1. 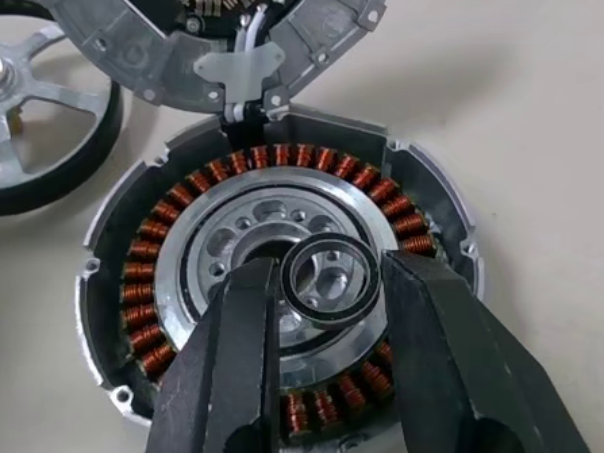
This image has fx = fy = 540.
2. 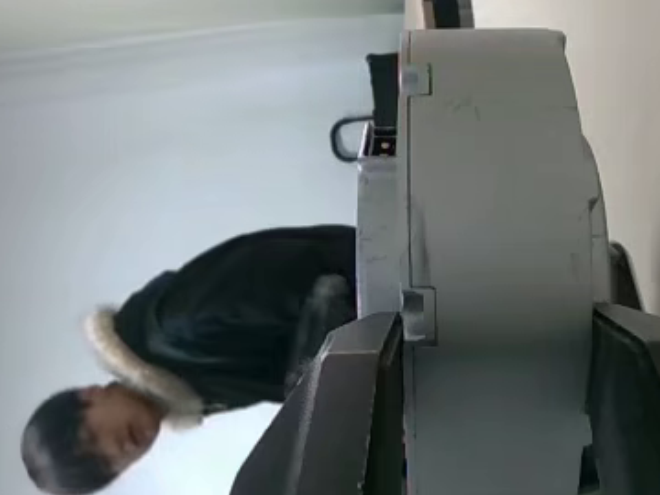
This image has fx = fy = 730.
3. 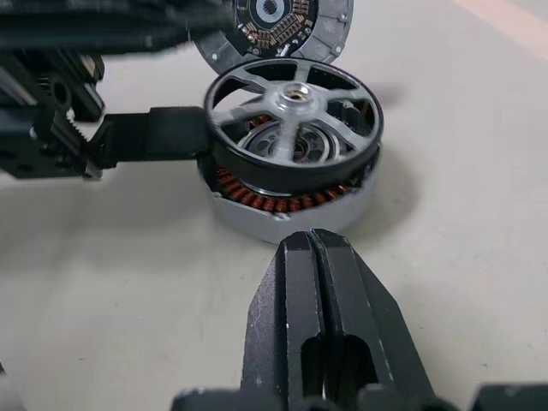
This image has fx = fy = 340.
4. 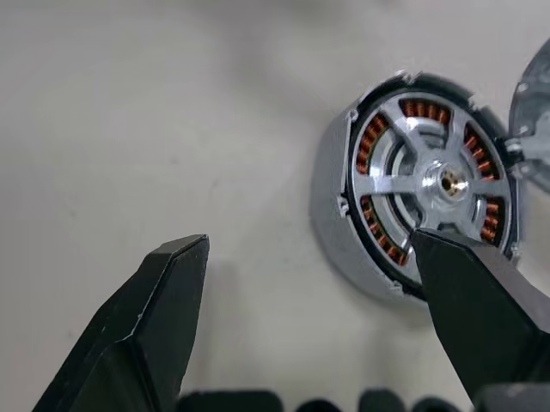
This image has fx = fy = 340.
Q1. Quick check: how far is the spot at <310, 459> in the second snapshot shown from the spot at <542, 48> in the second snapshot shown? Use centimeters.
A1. 7.8 cm

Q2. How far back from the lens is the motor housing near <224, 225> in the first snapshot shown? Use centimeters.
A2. 13.5 cm

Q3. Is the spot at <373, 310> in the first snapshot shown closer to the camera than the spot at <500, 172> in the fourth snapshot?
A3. yes

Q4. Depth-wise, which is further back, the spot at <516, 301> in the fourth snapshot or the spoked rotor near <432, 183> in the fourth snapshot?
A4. the spoked rotor near <432, 183> in the fourth snapshot

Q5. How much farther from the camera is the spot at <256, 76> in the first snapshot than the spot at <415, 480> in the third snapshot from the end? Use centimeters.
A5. 3.8 cm

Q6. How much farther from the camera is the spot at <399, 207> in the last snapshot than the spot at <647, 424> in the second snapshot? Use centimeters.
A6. 5.3 cm

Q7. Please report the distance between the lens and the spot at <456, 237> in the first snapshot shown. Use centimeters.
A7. 13.0 cm

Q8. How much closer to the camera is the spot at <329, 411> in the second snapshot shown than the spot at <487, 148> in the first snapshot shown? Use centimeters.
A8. 10.2 cm

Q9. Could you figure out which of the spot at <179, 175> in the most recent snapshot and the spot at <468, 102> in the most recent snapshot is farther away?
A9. the spot at <468, 102> in the most recent snapshot

